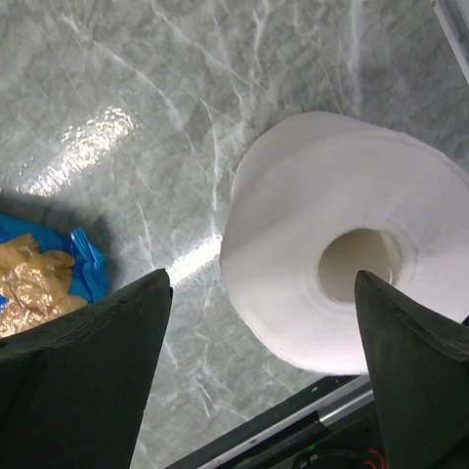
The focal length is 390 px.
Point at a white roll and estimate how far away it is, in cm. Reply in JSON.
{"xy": [340, 195], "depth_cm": 14.6}
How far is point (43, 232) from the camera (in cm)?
23.2
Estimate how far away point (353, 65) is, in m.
0.224
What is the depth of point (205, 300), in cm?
27.5
